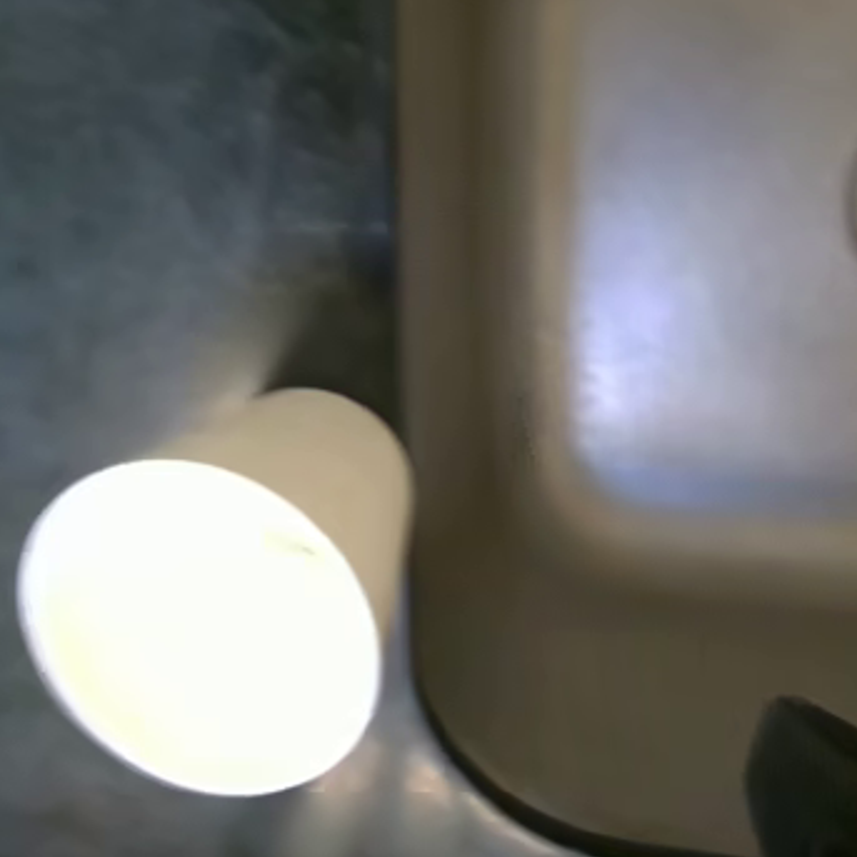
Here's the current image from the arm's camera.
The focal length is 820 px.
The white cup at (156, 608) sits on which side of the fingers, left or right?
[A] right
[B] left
B
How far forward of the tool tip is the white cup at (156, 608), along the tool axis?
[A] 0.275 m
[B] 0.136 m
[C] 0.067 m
C
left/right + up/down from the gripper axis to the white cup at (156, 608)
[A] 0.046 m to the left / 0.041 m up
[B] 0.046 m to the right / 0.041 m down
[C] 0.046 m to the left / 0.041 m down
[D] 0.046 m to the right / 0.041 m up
C
